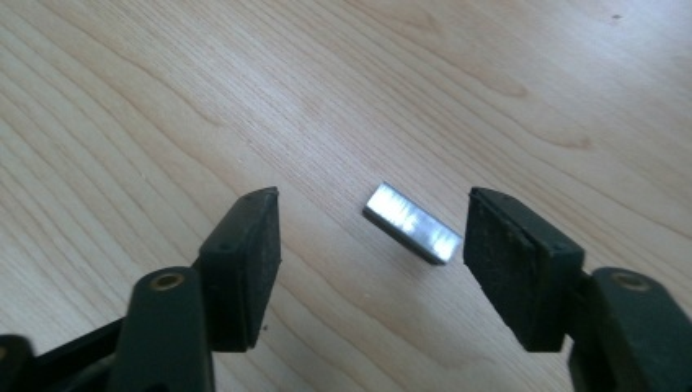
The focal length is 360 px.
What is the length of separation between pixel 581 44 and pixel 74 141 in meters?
0.215

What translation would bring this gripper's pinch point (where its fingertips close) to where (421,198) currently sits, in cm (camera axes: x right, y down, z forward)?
(2.1, -0.5, 2.6)

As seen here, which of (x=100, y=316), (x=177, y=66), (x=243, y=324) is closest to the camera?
(x=243, y=324)

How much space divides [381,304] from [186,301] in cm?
8.3

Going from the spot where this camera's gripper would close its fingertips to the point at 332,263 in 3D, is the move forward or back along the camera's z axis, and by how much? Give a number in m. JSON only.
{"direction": "forward", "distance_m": 0.020}

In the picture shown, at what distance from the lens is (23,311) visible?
0.408ft

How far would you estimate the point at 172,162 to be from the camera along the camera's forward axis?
0.450ft

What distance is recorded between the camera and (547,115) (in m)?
0.148

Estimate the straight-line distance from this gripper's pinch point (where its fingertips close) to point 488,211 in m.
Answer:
0.037

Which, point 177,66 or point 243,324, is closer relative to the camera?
point 243,324

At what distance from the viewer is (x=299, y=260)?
0.132m

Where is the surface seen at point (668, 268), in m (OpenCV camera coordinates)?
(0.124, 0.028, 0.136)

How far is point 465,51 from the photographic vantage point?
0.500 ft

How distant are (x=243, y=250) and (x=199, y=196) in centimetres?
7.6

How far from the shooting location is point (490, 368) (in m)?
0.127

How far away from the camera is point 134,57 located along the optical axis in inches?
5.72

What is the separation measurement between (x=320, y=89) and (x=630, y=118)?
0.131m

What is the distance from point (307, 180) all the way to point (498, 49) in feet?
0.330

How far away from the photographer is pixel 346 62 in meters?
0.149

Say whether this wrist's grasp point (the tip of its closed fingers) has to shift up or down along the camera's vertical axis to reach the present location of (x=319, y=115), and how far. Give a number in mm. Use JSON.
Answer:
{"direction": "up", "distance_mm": 39}

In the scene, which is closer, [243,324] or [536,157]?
[243,324]

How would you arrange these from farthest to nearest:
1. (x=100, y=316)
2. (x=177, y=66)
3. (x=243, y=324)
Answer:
(x=177, y=66)
(x=100, y=316)
(x=243, y=324)

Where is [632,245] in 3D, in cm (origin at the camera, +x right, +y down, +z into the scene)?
(11.2, 2.0, 13.7)

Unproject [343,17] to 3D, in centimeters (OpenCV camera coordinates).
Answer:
(-0.1, -7.8, 15.4)

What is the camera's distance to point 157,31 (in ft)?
0.486

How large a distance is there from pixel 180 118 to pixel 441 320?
127 millimetres
